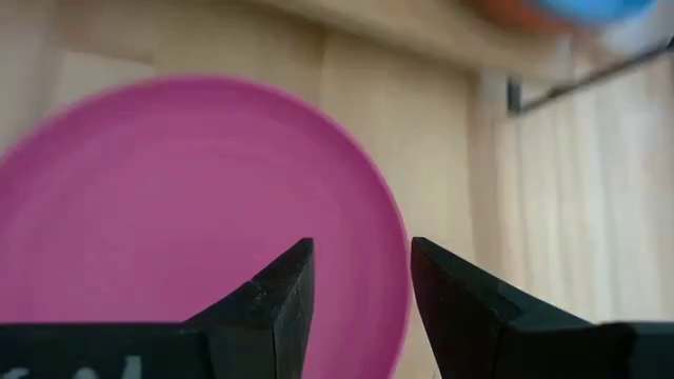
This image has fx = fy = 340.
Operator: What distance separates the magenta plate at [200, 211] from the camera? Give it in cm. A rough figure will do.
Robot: 18
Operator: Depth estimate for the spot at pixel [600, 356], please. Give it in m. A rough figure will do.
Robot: 0.04
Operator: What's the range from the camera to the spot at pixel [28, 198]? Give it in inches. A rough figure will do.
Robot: 6
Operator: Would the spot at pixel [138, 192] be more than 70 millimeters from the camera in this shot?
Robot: Yes.
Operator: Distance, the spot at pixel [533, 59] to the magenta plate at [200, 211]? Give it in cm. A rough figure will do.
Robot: 22
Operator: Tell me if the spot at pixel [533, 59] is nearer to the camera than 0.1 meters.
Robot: No.
